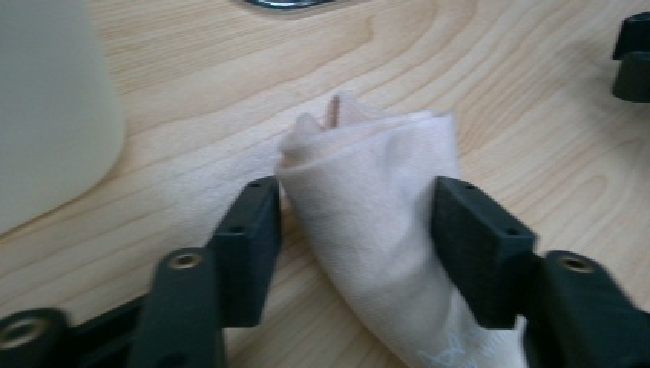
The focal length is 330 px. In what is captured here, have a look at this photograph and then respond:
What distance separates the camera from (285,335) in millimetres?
97

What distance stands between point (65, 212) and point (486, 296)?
11.3 cm

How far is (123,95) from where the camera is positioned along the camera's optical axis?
0.115 meters

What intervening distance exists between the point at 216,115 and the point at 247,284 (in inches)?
2.89

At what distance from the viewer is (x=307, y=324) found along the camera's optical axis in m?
0.100

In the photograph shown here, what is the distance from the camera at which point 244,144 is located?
0.119 m

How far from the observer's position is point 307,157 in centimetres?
8.3

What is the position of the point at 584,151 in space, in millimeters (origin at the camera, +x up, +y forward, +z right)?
(17, 167, 132)

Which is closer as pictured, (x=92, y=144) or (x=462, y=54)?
(x=92, y=144)

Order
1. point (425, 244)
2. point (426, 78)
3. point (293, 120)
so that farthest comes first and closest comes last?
1. point (426, 78)
2. point (293, 120)
3. point (425, 244)

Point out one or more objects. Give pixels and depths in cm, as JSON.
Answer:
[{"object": "box wall", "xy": [46, 115], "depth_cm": 6.7}, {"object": "folded white cloth", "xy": [368, 200], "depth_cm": 8.3}]

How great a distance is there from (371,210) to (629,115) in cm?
20.3

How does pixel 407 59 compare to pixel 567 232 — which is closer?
pixel 567 232

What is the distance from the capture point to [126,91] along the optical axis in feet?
0.381

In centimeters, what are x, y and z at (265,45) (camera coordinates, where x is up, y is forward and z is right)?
(6.0, 14.2, -2.5)

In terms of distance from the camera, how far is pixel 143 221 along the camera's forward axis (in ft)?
0.328

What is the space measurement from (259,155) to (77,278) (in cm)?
6.4

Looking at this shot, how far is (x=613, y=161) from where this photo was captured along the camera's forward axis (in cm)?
17.0
